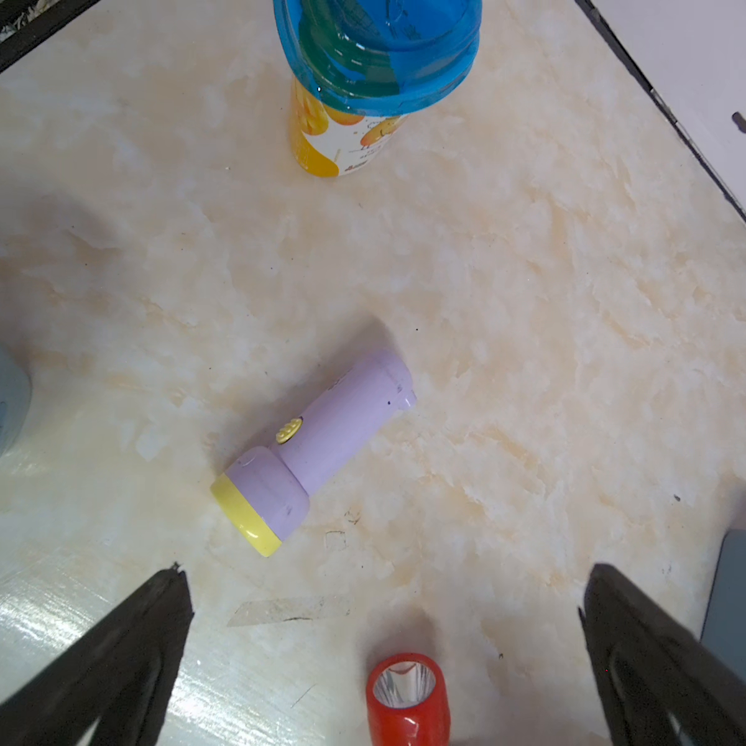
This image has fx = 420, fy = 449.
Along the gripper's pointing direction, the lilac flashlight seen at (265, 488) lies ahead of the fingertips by 9 cm.
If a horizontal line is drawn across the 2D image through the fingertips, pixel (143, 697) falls below it.
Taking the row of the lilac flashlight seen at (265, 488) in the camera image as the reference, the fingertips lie below it.
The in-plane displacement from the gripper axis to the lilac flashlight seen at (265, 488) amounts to 5 cm left and 5 cm down.
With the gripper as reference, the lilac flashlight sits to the left.
